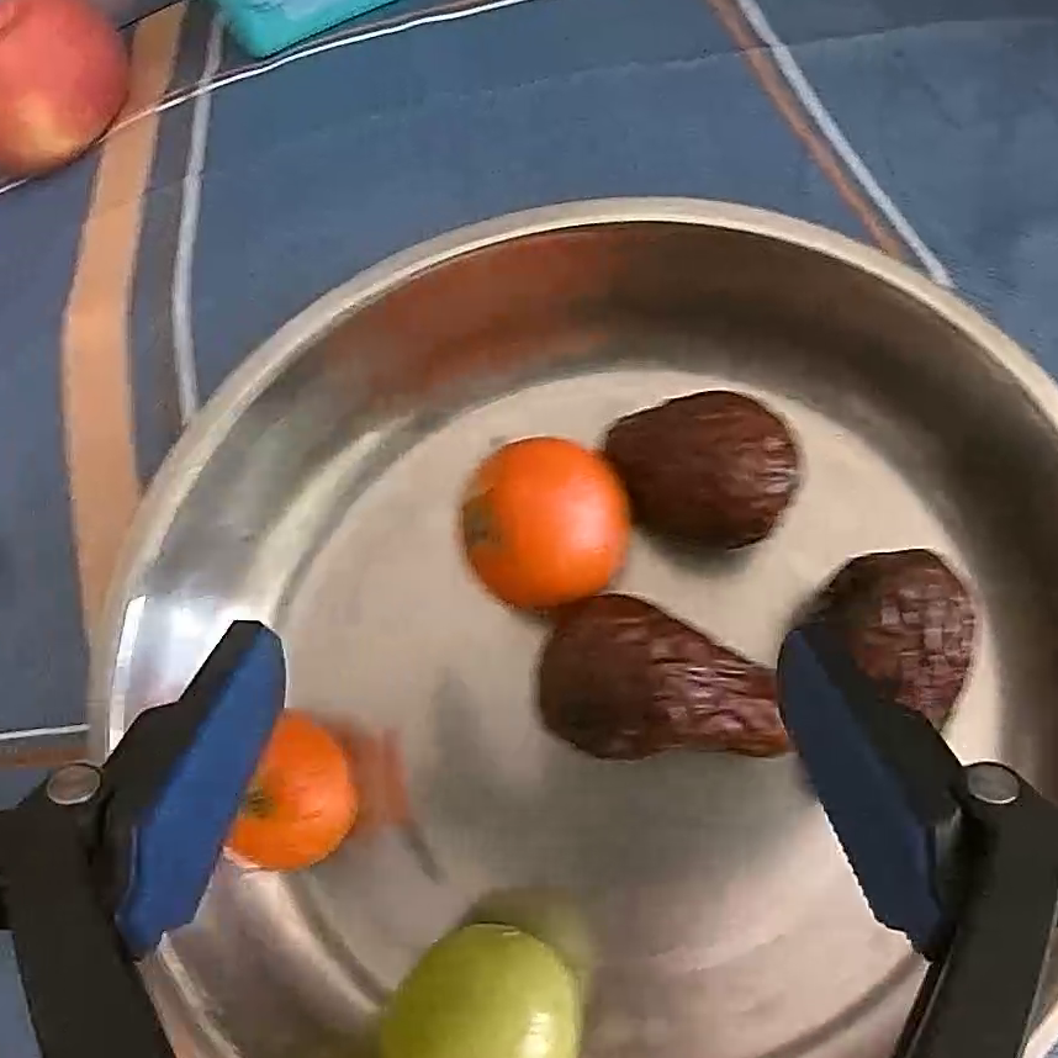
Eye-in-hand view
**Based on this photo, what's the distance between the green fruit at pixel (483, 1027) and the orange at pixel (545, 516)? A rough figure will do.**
101 mm.

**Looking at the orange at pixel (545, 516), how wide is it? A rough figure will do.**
33 mm.

